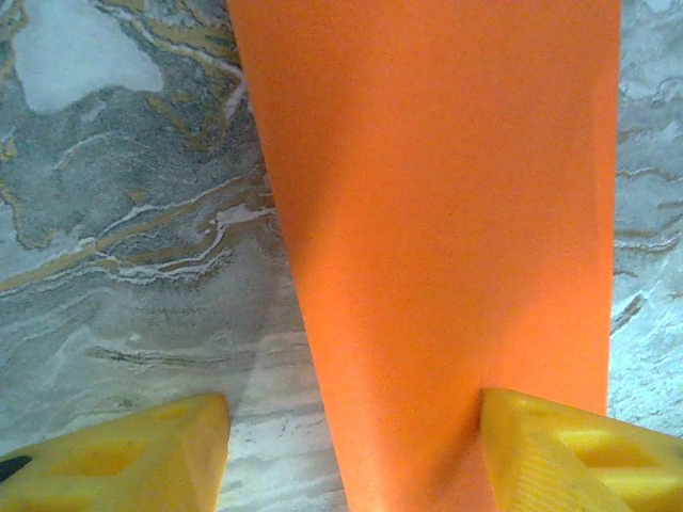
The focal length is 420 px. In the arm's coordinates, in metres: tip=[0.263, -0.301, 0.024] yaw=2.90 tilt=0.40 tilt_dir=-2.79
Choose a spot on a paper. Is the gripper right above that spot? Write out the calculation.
Paper: pixel (448, 213)
Going straight down, the gripper lands at: (347, 406)
Gap right in the image ≈ 0.022 m
Gap up in the image ≈ 0.044 m
Image right, in the arm's axes = (cos(yaw), sin(yaw)) = (cos(2.90), sin(2.90)) = (-0.971, 0.239)
Image up, in the arm's axes = (-sin(yaw), cos(yaw)) = (-0.239, -0.971)
Move = gap right × image right + gap up × image up = 0.022 × (-0.971, 0.239) + 0.044 × (-0.239, -0.971) = (-0.032, -0.037) m
Goal = tip + move = (0.263, -0.301) + (-0.032, -0.037) = (0.231, -0.338) m
Length of the move = √((-0.032)² + (-0.037)²) = 0.049 m
Lined up (within 0.02 m)? 0.049 ≥ 0.02, so no
